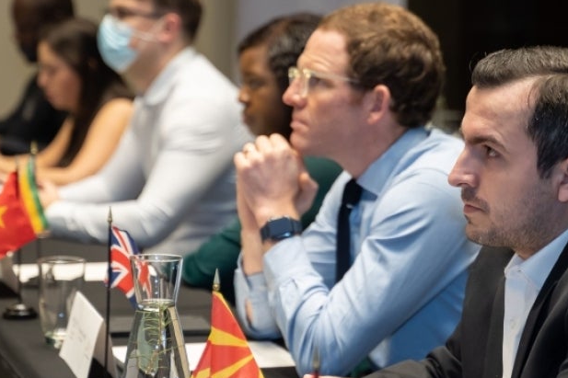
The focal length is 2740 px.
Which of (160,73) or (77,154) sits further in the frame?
(77,154)

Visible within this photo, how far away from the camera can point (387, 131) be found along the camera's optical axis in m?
4.96

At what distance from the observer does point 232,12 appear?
15.0 metres

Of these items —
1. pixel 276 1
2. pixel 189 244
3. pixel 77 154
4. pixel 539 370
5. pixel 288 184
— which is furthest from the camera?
pixel 276 1

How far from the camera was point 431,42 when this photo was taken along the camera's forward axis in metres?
5.07

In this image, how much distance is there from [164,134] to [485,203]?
3.99 meters

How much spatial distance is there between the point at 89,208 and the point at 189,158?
13.3 inches

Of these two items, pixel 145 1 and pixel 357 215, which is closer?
pixel 357 215

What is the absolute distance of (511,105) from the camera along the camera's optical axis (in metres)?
3.34

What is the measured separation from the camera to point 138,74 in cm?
784

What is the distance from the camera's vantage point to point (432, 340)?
4772 mm

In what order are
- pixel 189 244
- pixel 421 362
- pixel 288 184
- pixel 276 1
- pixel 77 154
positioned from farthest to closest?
pixel 276 1, pixel 77 154, pixel 189 244, pixel 288 184, pixel 421 362

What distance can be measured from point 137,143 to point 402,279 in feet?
12.1

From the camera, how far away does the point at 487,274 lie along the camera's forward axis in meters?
3.80

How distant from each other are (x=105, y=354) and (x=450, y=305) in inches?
32.4

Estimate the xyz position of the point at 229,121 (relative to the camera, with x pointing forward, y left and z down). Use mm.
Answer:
(7356, 146, -181)

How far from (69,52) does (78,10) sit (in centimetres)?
534

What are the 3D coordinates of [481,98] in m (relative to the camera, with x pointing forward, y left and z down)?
(3.39, -0.24, -0.11)

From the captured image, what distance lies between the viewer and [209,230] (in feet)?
24.2

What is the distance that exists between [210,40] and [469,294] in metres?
11.2

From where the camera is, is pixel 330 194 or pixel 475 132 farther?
pixel 330 194

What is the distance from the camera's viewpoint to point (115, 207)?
23.4 feet

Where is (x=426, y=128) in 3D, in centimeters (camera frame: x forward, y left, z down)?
(509, -27, -11)
